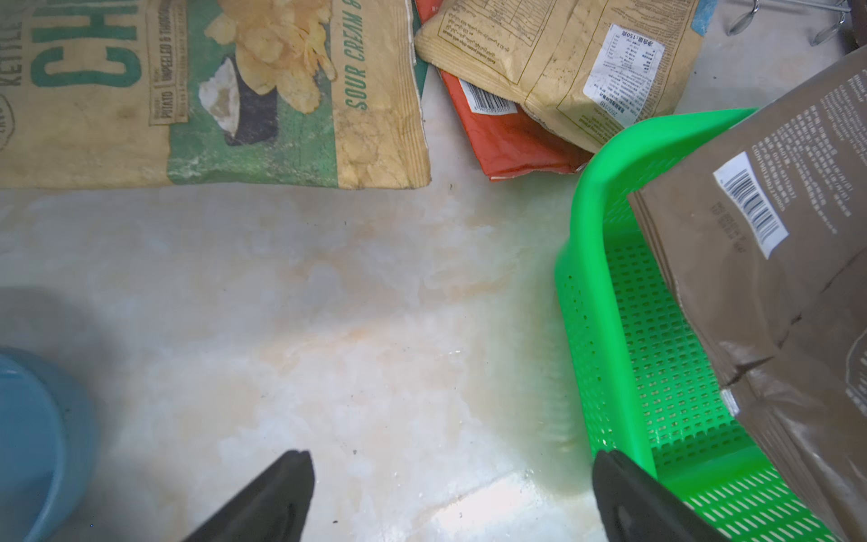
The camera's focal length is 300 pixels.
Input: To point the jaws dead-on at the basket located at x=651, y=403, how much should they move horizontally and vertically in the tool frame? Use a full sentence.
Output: The in-plane displacement from the gripper axis to the basket located at x=651, y=403 amounts to 167 mm to the right and 100 mm down.
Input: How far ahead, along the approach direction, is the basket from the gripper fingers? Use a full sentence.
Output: Depth-wise, along the approach, the basket lies in front of the fingers by 114 mm.
